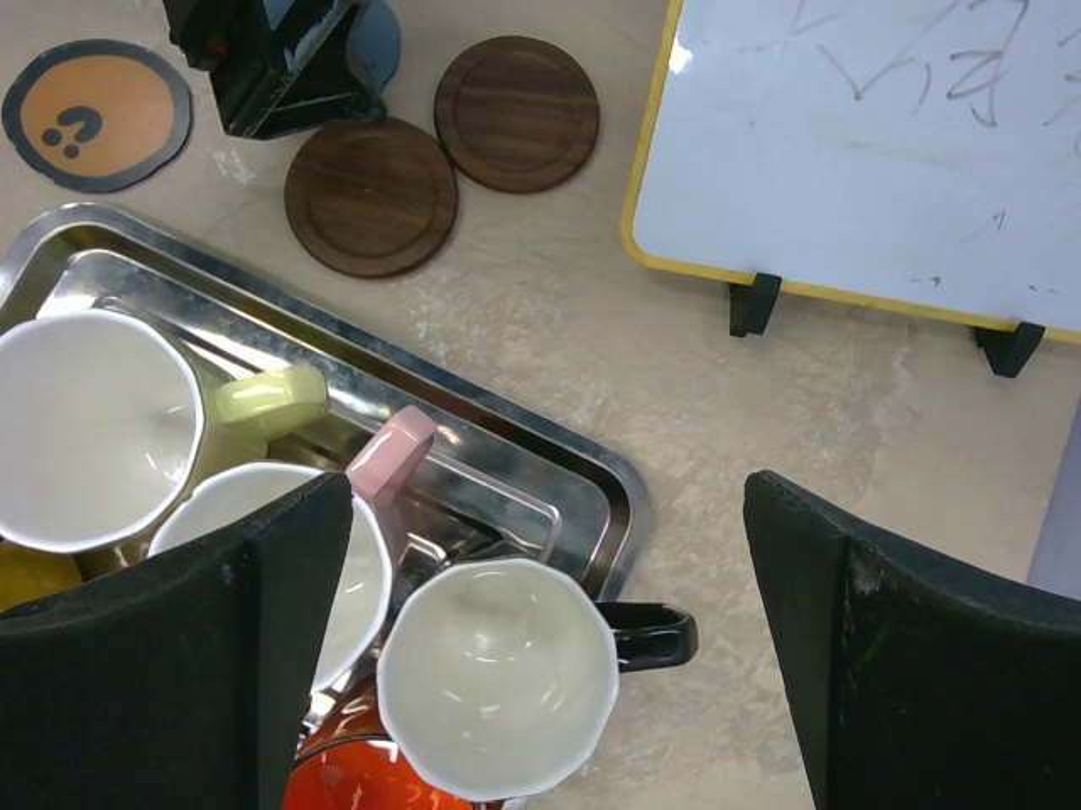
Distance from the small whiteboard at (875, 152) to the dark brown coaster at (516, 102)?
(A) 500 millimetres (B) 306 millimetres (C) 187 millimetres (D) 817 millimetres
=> (C)
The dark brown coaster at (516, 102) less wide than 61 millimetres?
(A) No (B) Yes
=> (A)
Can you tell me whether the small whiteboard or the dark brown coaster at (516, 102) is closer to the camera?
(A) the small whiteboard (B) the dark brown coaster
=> (A)
